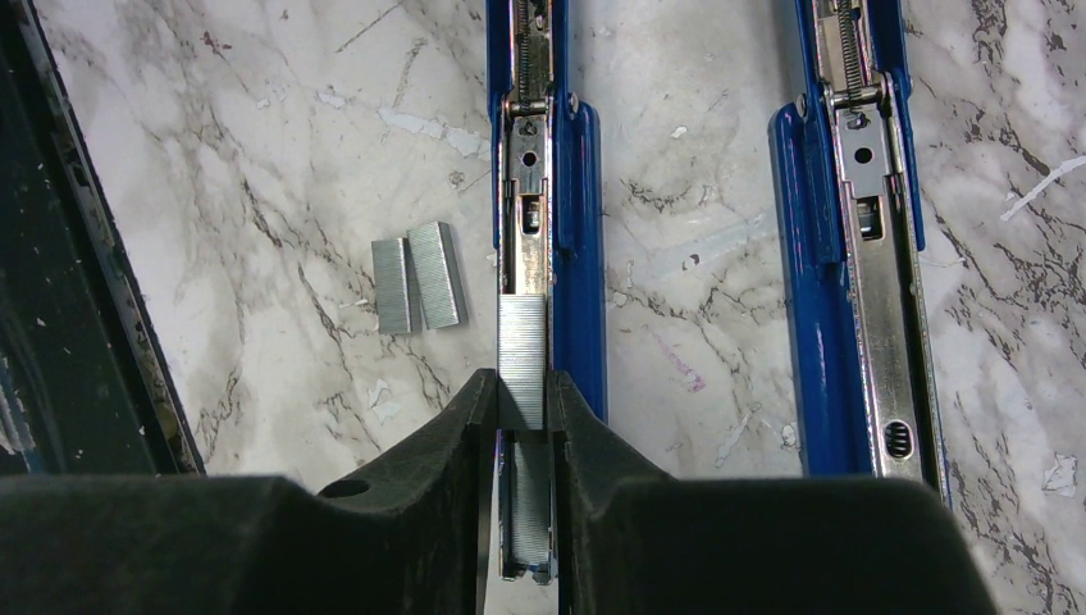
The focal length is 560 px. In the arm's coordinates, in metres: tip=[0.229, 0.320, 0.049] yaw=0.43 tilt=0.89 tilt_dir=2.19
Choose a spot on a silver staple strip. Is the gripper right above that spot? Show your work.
Silver staple strip: at (521, 308)
Where the gripper would land: (526, 381)
Gap right in the picture ≈ -0.001 m
Gap up in the picture ≈ 0.019 m
Picture right, in the arm's axes = (cos(yaw), sin(yaw)) = (cos(0.43), sin(0.43)) = (0.909, 0.417)
Picture up, in the arm's axes = (-sin(yaw), cos(yaw)) = (-0.417, 0.909)
Move = gap right × picture right + gap up × picture up = -0.001 × (0.909, 0.417) + 0.019 × (-0.417, 0.909) = (-0.009, 0.017) m
Target = tip + move = (0.229, 0.320) + (-0.009, 0.017) = (0.220, 0.337) m
Distance to move = √((-0.009)² + 0.017²) = 0.019 m
Lined up (within 0.02 m)? 0.019 < 0.02, so yes
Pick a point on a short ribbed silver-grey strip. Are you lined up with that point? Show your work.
Short ribbed silver-grey strip: at (432, 237)
Where the gripper would land: (526, 381)
Gap right in the picture ≈ -0.041 m
Gap up in the picture ≈ 0.043 m
Picture right, in the arm's axes = (cos(yaw), sin(yaw)) = (cos(0.43), sin(0.43)) = (0.909, 0.417)
Picture up, in the arm's axes = (-sin(yaw), cos(yaw)) = (-0.417, 0.909)
Move = gap right × picture right + gap up × picture up = -0.041 × (0.909, 0.417) + 0.043 × (-0.417, 0.909) = (-0.055, 0.022) m
Target = tip + move = (0.229, 0.320) + (-0.055, 0.022) = (0.174, 0.342) m
Distance to move = √((-0.055)² + 0.022²) = 0.059 m
Lined up (within 0.02 m)? 0.059 ≥ 0.02, so no
